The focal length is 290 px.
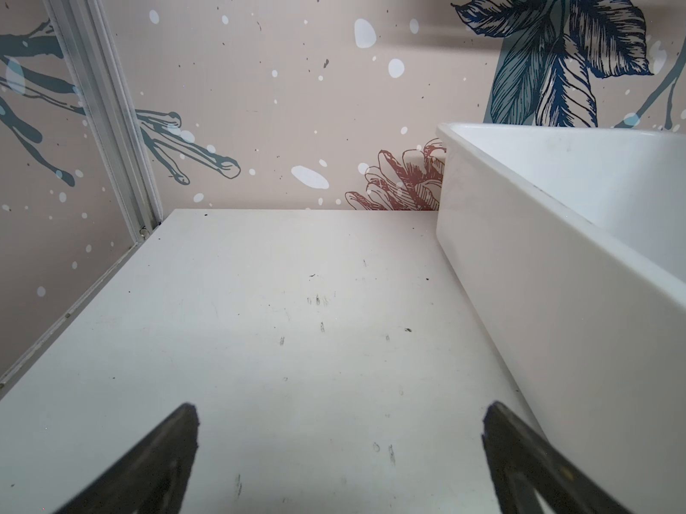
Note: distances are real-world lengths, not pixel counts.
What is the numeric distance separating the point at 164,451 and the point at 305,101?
0.440 m

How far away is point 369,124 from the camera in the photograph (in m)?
0.450

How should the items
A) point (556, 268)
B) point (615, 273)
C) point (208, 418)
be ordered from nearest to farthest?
1. point (615, 273)
2. point (556, 268)
3. point (208, 418)

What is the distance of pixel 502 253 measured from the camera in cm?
22.6

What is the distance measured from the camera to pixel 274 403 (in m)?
0.221

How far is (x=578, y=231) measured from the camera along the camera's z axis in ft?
0.474

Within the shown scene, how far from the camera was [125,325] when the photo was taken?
275 millimetres

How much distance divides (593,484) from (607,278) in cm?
10.0

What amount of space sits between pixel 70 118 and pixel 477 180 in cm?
47.6

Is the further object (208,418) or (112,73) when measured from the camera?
(112,73)

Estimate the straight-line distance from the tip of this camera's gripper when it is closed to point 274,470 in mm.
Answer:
127

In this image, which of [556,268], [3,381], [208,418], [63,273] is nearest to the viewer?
[556,268]

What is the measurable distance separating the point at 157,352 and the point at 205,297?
0.070m

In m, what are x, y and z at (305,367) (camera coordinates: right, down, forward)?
(-0.032, 0.088, 0.247)

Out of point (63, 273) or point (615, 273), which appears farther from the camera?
point (63, 273)

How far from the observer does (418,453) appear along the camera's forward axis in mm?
198

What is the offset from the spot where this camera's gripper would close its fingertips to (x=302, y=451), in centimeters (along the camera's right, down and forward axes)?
(-2.5, 7.3, 10.1)

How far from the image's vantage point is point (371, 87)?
425mm

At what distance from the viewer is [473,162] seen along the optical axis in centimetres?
25.3

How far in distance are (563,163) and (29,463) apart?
0.588 m

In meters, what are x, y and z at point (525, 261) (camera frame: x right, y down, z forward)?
(0.122, 0.003, 0.196)

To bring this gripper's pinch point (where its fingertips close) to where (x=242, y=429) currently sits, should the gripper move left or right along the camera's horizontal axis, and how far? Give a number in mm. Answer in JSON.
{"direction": "left", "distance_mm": 69}

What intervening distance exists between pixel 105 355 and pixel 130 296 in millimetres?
75

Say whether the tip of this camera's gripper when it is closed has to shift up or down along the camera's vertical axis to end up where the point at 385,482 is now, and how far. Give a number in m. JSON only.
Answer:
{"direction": "down", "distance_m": 0.083}

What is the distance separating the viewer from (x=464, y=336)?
282mm

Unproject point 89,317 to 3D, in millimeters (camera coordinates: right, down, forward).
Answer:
(-247, 55, 279)
